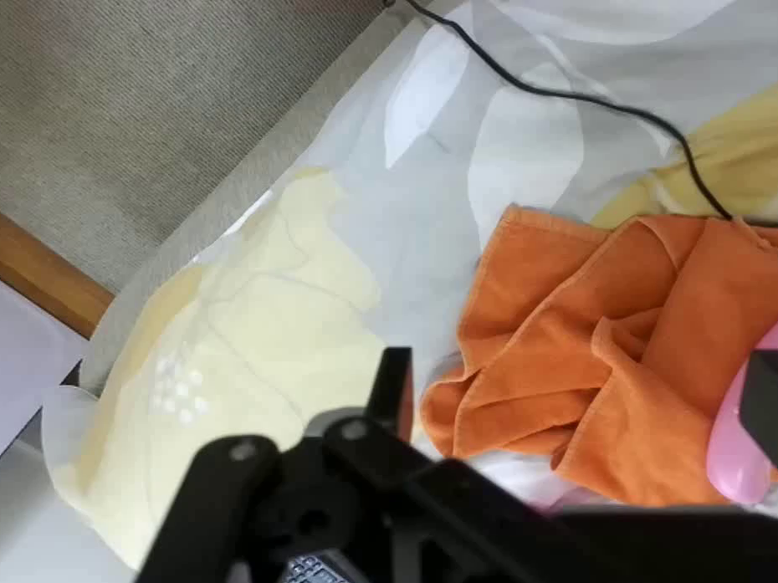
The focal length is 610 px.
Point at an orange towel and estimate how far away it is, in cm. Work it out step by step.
Location: (617, 319)
Opposite edges: (590, 488), (662, 216)
Size in the image = sqrt((662 - 590)^2 + (488 - 216)^2) = 281 px
Physical size: about 27.8 cm
Distance from the camera = focal length * physical size / size in the image = 610 * 27.8 / 281 = 60.3 cm
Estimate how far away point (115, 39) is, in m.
0.999
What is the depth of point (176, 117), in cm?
106.1
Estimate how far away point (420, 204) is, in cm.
50.2
